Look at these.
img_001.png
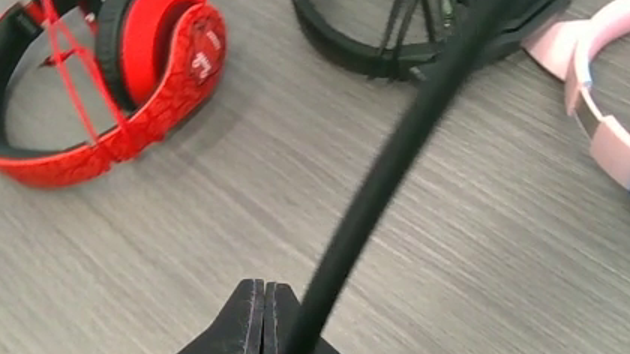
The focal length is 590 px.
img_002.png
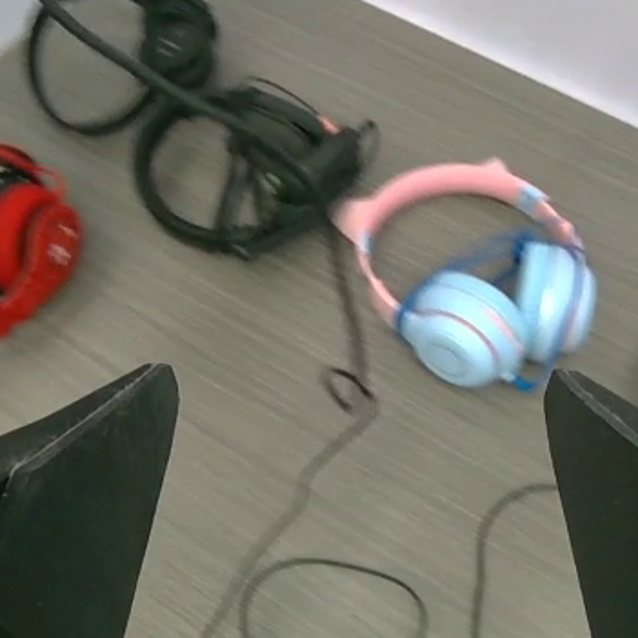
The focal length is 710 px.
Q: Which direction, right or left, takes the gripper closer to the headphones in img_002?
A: Left
